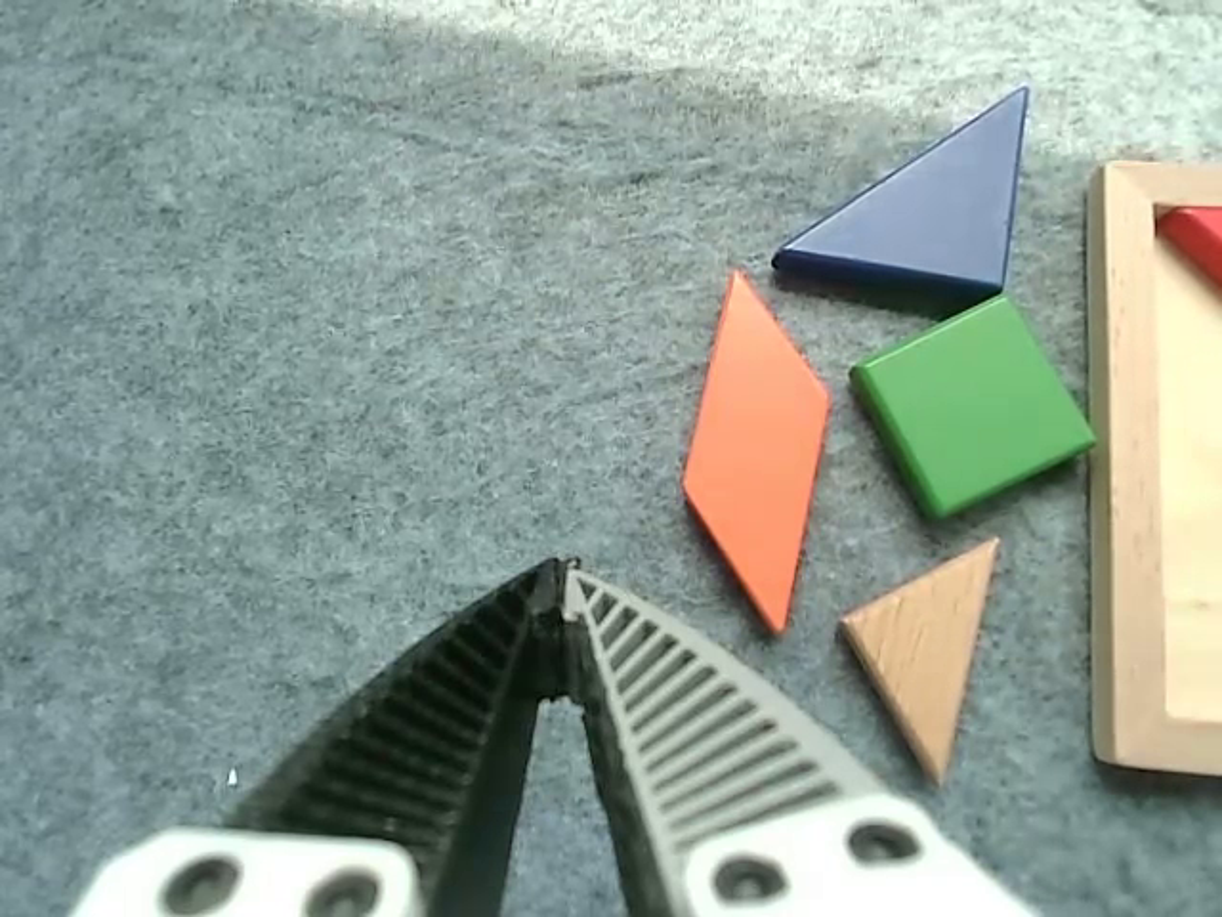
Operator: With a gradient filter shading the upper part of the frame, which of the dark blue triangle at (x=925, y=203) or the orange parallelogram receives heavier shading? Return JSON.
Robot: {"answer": "the dark blue triangle"}
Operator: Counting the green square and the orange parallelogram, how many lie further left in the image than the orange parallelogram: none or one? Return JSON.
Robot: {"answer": "none"}
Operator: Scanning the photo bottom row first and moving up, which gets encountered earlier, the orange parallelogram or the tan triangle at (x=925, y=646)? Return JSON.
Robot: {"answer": "the tan triangle"}
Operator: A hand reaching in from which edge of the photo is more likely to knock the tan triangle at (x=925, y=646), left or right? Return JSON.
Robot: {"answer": "right"}
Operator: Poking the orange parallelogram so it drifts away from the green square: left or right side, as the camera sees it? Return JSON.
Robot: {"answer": "right"}
